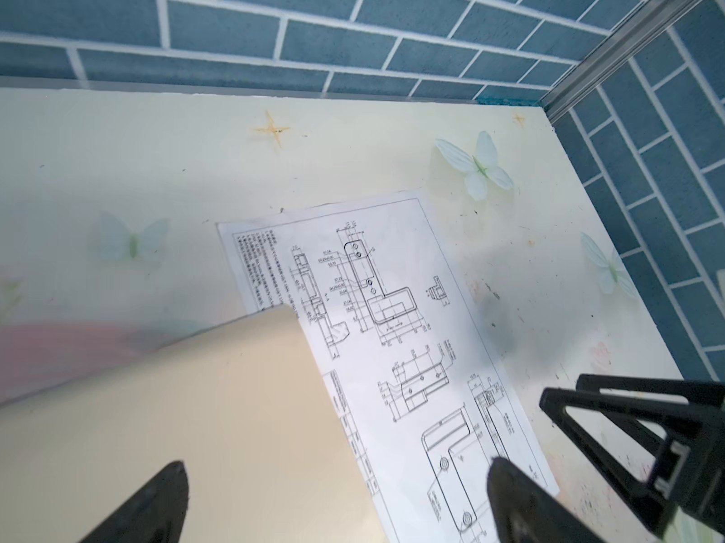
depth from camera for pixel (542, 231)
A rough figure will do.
16 inches
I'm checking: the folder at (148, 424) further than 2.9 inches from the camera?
yes
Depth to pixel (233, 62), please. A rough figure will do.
11 inches
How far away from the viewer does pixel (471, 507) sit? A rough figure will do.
9 inches
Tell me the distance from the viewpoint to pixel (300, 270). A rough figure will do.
9 inches
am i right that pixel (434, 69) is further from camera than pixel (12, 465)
yes
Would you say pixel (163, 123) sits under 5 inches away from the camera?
no
